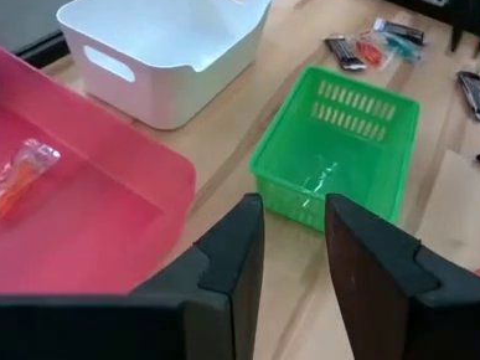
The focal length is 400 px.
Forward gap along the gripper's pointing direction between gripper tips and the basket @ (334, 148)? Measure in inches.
10.8 in
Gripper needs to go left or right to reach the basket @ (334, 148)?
right
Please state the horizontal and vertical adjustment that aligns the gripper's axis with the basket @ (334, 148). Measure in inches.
2.5 in to the right and 3.4 in down
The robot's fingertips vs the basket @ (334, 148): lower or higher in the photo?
lower
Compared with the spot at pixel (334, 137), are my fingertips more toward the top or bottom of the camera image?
bottom
